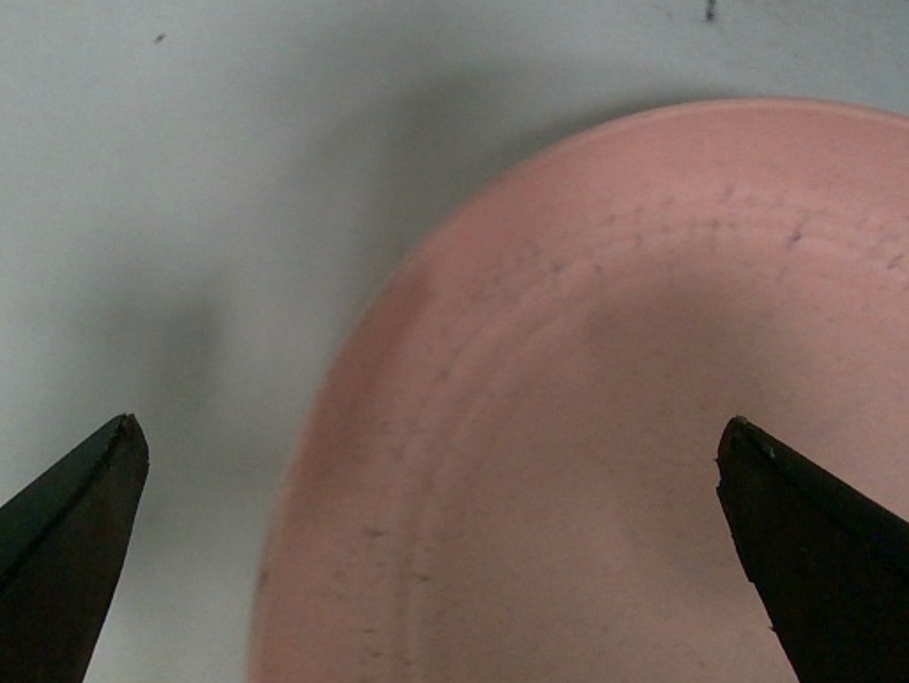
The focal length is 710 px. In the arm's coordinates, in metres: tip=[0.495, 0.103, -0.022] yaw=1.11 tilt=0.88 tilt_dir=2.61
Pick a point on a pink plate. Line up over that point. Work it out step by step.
Pink plate: pixel (501, 519)
Where the gripper would land: (378, 450)
Error right in the picture ≈ 0.029 m
Error up in the picture ≈ -0.011 m
Picture right, in the arm's axes = (cos(yaw), sin(yaw)) = (cos(1.11), sin(1.11)) = (0.445, 0.896)
Picture up, in the arm's axes = (-sin(yaw), cos(yaw)) = (-0.896, 0.445)
Move = error right * picture right + error up * picture up = 0.029 * (0.445, 0.896) + (-0.011) * (-0.896, 0.445) = (0.023, 0.021) m
New position = tip + move = (0.495, 0.103) + (0.023, 0.021) = (0.518, 0.124) m
Distance to move = sqrt(0.023^2 + 0.021^2) = 0.031 m
Already lined up (within 0.02 m)? 0.031 >= 0.02, so no
